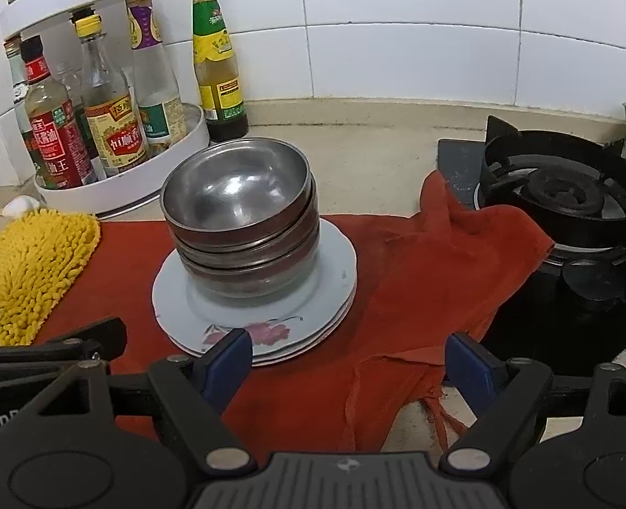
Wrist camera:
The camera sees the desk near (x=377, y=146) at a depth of 572 mm.
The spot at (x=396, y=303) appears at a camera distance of 318 mm.
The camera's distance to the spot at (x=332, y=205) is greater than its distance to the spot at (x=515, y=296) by 154 mm.
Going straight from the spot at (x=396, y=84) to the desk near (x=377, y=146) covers 119 mm.
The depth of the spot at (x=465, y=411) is 251 mm.
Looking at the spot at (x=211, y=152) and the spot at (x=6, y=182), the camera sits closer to the spot at (x=211, y=152).
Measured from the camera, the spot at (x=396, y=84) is 594 mm away.
